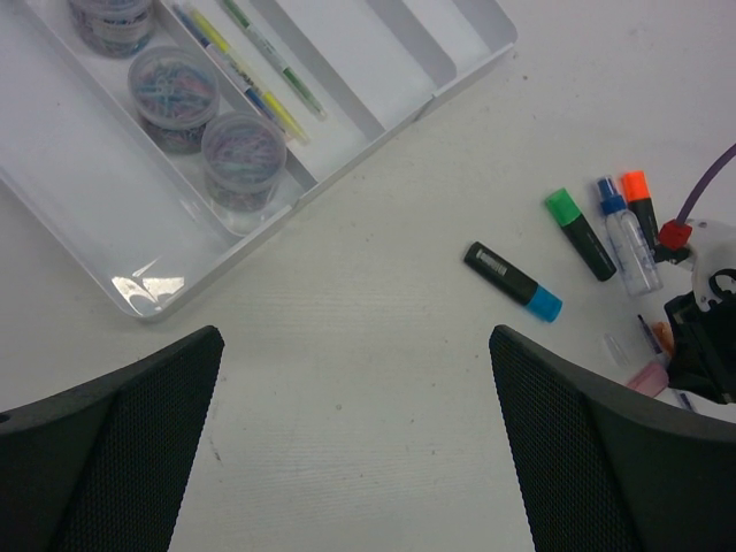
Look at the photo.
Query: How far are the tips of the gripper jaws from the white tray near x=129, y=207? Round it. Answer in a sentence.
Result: The gap is 27 cm.
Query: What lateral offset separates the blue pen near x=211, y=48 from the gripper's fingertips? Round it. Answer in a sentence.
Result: It's 13 cm left.
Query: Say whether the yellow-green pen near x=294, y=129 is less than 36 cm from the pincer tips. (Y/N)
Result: Y
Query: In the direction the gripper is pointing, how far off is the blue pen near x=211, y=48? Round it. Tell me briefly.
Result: The blue pen near x=211, y=48: 31 cm.
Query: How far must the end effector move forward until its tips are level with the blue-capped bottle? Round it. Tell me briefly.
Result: About 24 cm.
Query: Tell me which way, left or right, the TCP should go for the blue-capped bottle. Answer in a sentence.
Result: I'm going with right.
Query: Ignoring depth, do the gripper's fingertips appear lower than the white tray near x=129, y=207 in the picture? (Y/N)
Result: Y.
